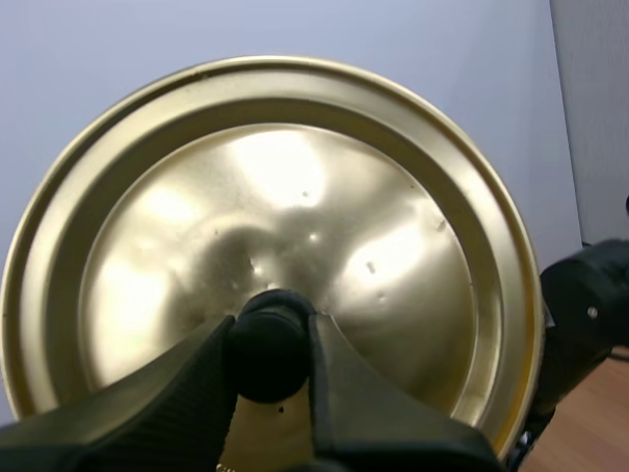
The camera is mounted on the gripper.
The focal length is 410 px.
Is the spot at column 297, row 367 less than 20 centimeters out from the lens?
Yes

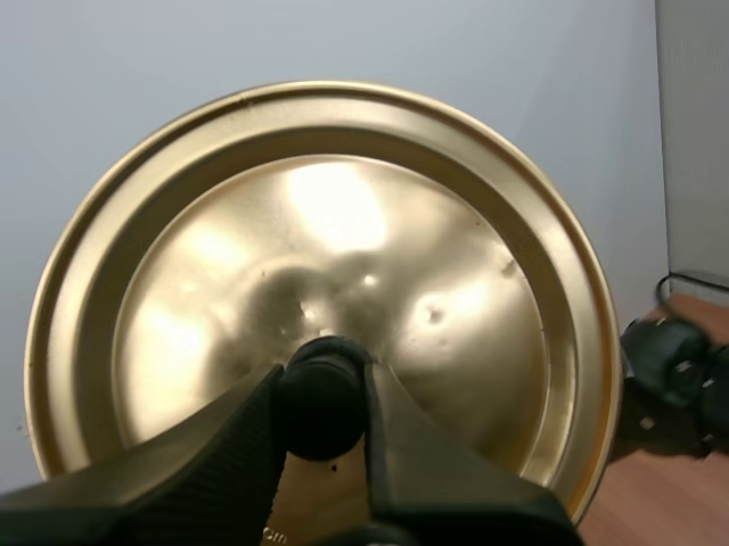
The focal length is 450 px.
Is the lid at column 324, row 263 less than 5.9 centimeters out from the lens?
No

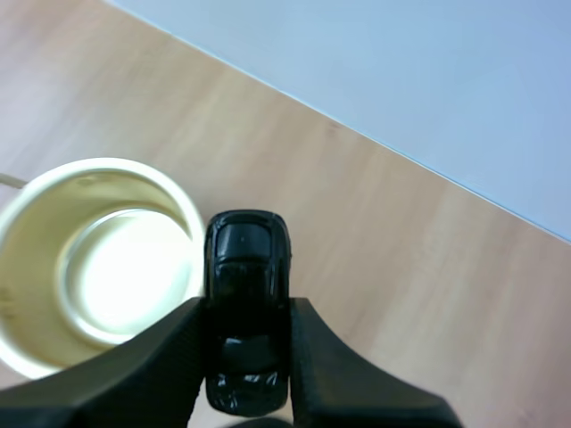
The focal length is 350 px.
Is the small black toy car at column 247, row 302 less than 20 centimeters out from the lens?
Yes

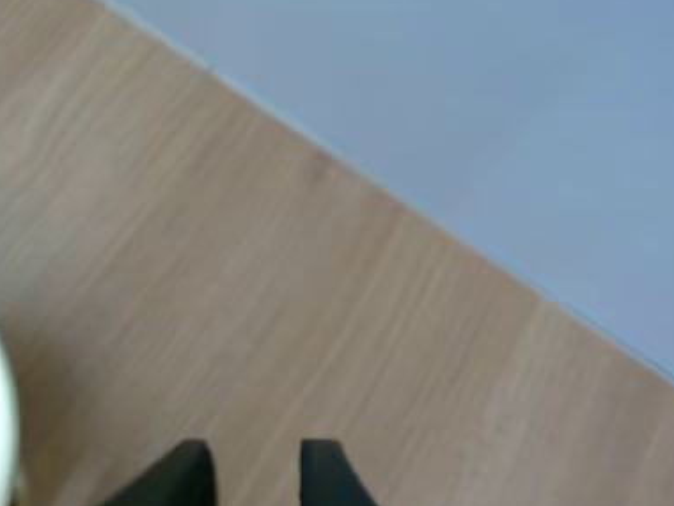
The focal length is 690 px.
Is the spot at column 311, row 141 less than 60 centimeters out from the lens?
Yes

